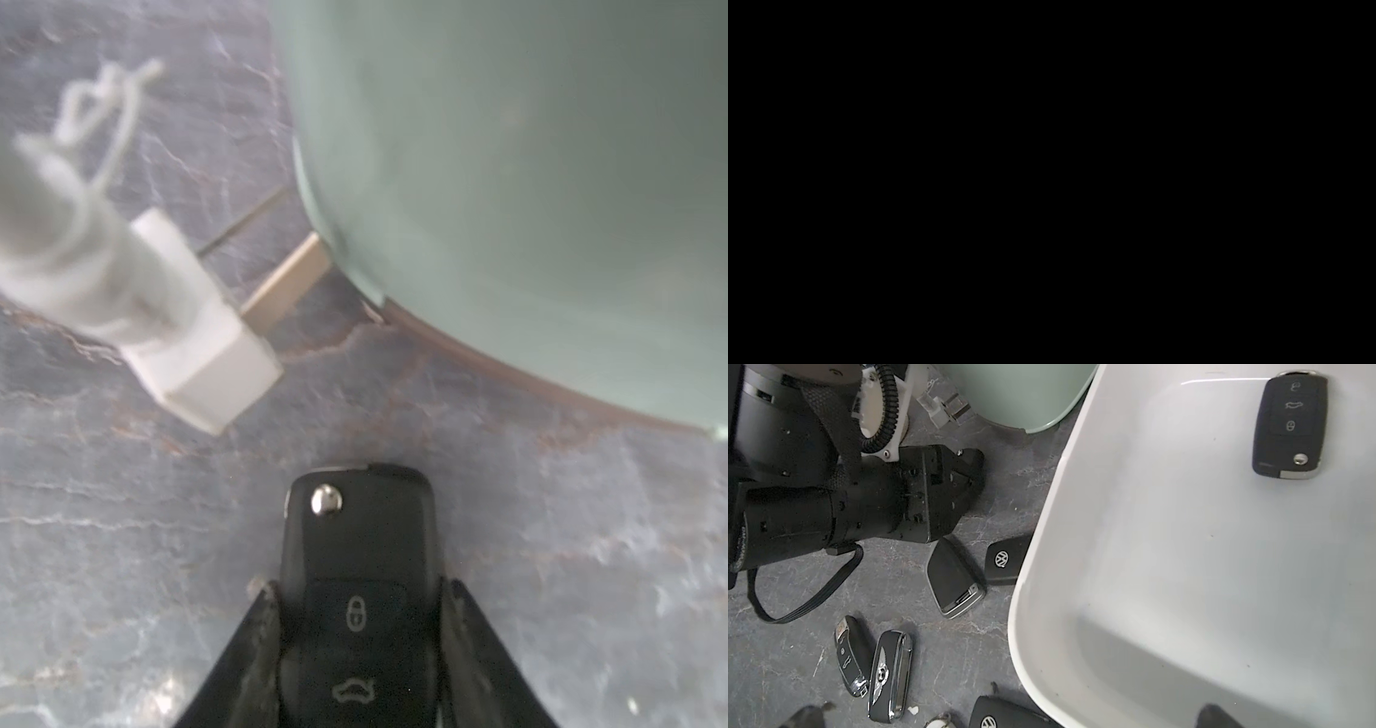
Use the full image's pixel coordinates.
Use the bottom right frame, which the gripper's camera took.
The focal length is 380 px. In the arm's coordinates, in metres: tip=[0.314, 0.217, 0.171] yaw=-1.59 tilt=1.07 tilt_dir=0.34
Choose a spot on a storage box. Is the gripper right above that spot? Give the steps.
Storage box: pixel (1154, 572)
Going straight down, the gripper lands at: (1163, 717)
Error right in the picture ≈ 0.008 m (as if seen from straight overhead; perspective puts the point's pixel left of the landing spot)
Error up in the picture ≈ 0.078 m
Picture right, in the arm's axes = (cos(yaw), sin(yaw)) = (cos(-1.59), sin(-1.59)) = (-0.019, -1.000)
Picture up, in the arm's axes = (-sin(yaw), cos(yaw)) = (1.000, -0.019)
Move = error right × picture right + error up × picture up = 0.008 × (-0.019, -1.000) + 0.078 × (1.000, -0.019) = (0.078, -0.009) m
Target = tip + move = (0.314, 0.217) + (0.078, -0.009) = (0.392, 0.208) m
Length of the move = √(0.078² + (-0.009)²) = 0.079 m
Lined up (within 0.02 m)? 0.079 ≥ 0.02, so no
